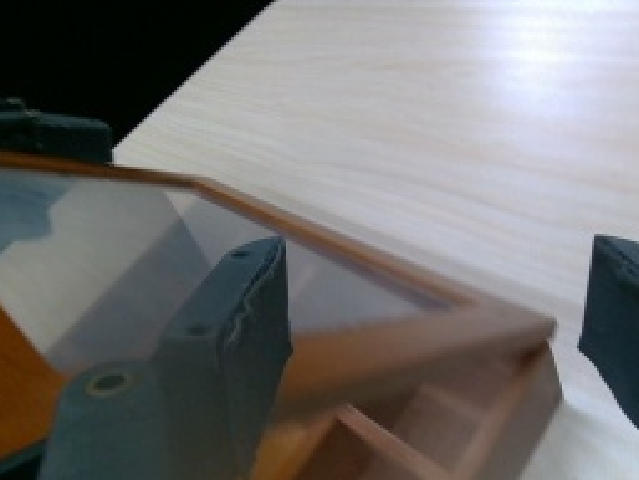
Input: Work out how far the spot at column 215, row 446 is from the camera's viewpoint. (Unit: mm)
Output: 74 millimetres
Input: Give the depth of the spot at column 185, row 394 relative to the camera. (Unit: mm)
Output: 73 millimetres
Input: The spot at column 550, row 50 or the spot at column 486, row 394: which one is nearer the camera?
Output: The spot at column 486, row 394
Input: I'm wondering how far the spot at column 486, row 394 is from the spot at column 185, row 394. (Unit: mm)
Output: 215 millimetres
